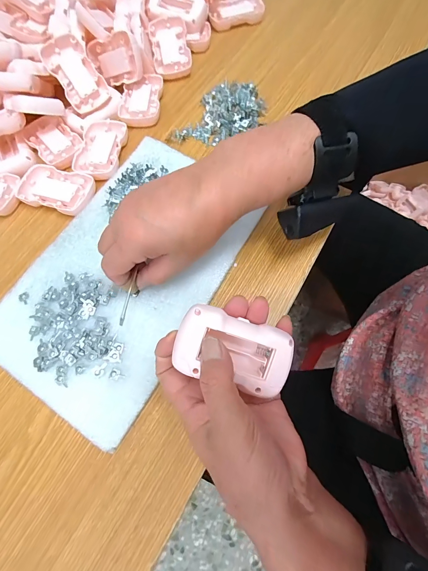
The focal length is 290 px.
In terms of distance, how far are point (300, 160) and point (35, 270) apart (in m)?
0.286

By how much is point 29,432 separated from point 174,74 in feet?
1.583

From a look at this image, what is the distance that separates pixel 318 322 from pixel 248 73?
0.831m

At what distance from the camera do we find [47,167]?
35.8 cm

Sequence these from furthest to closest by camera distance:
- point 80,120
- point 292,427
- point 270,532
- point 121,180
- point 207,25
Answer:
point 207,25
point 80,120
point 121,180
point 292,427
point 270,532

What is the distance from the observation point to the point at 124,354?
26.9cm

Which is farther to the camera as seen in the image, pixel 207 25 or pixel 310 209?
pixel 207 25

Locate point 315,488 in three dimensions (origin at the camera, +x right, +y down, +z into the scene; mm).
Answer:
(72, 145, 204)

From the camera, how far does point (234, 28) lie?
46.9 centimetres

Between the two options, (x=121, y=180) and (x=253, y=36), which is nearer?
(x=121, y=180)

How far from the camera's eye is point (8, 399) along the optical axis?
0.271m

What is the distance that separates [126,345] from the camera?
272mm

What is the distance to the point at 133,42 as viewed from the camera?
1.222ft

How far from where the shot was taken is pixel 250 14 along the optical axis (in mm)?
467

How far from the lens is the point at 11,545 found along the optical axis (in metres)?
0.227

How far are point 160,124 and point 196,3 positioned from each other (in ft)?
0.719

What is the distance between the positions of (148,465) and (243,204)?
0.229 metres

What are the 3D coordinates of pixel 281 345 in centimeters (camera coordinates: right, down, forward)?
(4.8, 4.3, 20.6)

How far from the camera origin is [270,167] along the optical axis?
21.4cm

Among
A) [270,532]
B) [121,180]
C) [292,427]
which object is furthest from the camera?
[121,180]

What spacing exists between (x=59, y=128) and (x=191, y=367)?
380 mm

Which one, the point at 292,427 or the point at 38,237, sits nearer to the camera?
the point at 292,427

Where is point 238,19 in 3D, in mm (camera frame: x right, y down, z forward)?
(41, -434, 467)
